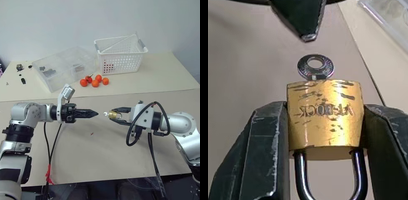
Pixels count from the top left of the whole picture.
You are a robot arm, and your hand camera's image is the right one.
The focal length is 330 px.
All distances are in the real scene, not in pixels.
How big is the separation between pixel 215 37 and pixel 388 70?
0.222 m

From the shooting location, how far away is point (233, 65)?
0.279 meters

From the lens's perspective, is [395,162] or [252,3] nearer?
[395,162]

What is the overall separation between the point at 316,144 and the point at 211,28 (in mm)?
231

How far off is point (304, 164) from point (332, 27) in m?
0.332

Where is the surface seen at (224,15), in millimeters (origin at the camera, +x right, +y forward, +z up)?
(-78, 307, 79)

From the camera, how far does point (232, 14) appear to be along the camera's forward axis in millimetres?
313

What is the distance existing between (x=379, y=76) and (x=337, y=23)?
0.279ft

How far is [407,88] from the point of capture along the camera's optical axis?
1.361ft

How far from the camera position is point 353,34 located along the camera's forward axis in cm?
42.3

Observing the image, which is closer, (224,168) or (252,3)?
(224,168)

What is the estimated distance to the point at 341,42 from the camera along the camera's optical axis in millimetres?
395

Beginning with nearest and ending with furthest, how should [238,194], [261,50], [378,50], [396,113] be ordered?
[238,194]
[396,113]
[261,50]
[378,50]

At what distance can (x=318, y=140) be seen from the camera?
89mm

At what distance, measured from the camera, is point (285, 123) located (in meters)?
0.093

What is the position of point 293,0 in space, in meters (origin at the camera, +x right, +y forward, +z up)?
(-0.007, 0.154, 0.047)

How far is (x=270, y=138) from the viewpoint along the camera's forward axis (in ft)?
0.251
